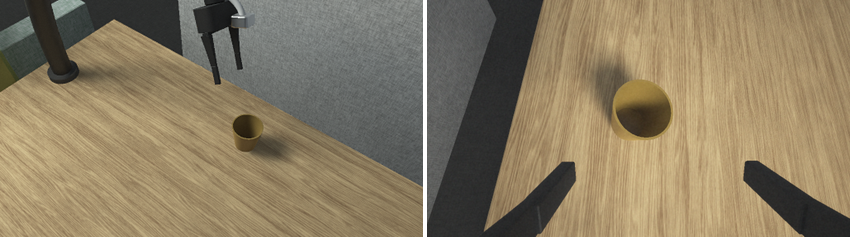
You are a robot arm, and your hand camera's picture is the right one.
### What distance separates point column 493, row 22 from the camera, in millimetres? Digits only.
882

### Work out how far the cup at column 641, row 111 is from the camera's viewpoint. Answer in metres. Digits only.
0.306

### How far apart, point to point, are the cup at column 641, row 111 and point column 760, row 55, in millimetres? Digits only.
342

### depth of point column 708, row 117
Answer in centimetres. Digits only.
35.8

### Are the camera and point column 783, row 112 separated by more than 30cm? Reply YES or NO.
YES

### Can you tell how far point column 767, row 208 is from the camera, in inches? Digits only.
13.6

